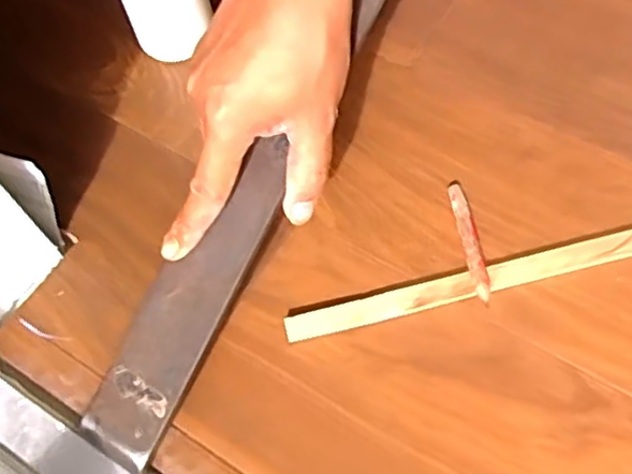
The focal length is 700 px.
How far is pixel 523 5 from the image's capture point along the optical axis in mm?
550

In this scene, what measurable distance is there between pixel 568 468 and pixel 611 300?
4.18 inches

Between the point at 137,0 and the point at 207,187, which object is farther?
the point at 137,0

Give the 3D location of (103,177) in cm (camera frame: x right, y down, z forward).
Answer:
(-14.9, -4.2, 49.5)

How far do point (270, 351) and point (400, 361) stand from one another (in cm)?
7.9

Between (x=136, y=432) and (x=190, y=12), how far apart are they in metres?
0.30

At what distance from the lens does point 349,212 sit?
18.65 inches

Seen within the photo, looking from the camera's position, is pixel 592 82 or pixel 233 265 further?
pixel 592 82

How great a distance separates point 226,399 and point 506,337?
0.17 m

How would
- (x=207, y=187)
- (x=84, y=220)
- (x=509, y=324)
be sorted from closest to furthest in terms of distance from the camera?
1. (x=207, y=187)
2. (x=509, y=324)
3. (x=84, y=220)

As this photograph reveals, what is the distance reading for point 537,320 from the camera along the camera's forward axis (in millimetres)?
428

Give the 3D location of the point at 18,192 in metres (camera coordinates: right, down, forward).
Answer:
(-0.184, -0.028, 0.440)

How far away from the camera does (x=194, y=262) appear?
1.327 feet

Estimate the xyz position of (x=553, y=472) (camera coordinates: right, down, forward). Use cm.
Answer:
(13.2, 13.0, 39.2)

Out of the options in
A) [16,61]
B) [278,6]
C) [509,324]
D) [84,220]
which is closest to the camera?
[278,6]

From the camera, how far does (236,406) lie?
1.371 feet

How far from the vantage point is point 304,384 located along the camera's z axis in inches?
16.64

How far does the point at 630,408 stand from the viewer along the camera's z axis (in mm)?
402

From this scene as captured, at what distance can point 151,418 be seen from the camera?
15.63 inches

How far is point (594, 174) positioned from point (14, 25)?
0.46 meters

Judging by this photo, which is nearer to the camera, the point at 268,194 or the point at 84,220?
the point at 268,194

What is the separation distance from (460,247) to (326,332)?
104mm

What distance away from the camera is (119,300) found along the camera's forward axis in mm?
460
